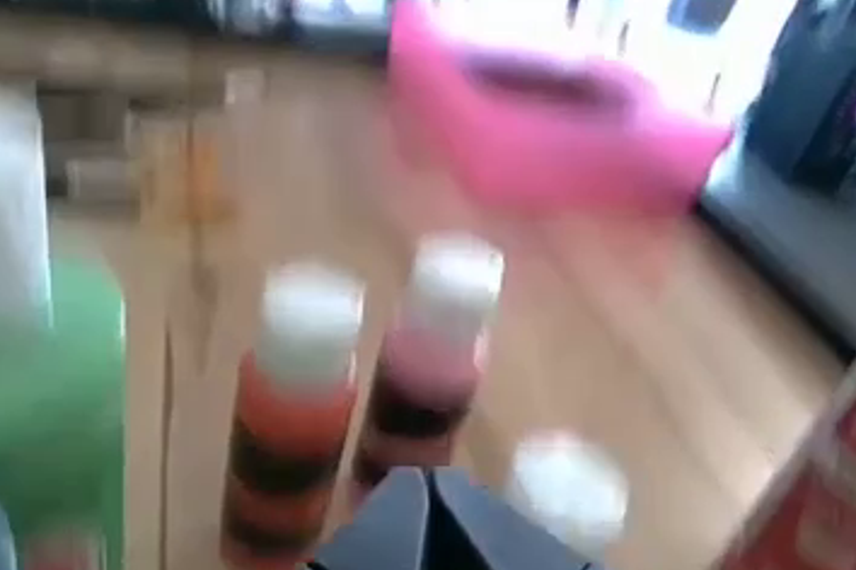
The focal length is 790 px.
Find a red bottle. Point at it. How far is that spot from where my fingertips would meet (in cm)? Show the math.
Where the fingertips would meet: at (444, 505), depth ≈ 10.9 cm
Red bottle: at (293, 404), depth ≈ 20.7 cm
Ahead = object depth − fingertip depth = 20.7 − 10.9 = 9.8 cm
Right of the fingertips ≈ -3.0 cm
Down from the fingertips ≈ -1.0 cm
Total distance = √(ahead² + right² + down²) = √(9.8² + (-3.0)² + (-1.0)²) = 10.3 cm
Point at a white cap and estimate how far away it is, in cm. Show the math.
Position in the image: (569, 489)
Edges: (516, 452), (623, 523)
Size in pixels = √((623 − 516)² + (523 − 452)²) = 128 px
Real size ≈ 2.6 cm
Distance = focal length × real size ÷ size in pixels = 790 × 2.6 ÷ 128 = 16.0 cm
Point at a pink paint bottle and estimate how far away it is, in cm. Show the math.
Position in the image: (429, 370)
Edges: (380, 353), (480, 380)
Size in pixels = √((480 − 380)² + (380 − 353)²) = 104 px
Real size ≈ 3.2 cm
Distance = focal length × real size ÷ size in pixels = 790 × 3.2 ÷ 104 = 24.3 cm
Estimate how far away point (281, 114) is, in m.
0.565
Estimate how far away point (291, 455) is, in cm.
21.6
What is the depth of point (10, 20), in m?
0.613
